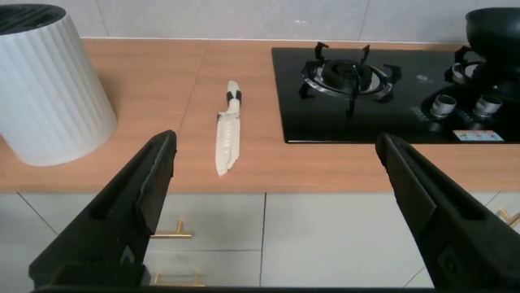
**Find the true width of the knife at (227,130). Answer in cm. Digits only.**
4.0

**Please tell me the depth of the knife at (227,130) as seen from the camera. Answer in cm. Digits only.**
45.0

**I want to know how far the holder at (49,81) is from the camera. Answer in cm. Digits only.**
34.5

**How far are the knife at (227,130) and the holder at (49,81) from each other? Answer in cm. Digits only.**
25.5

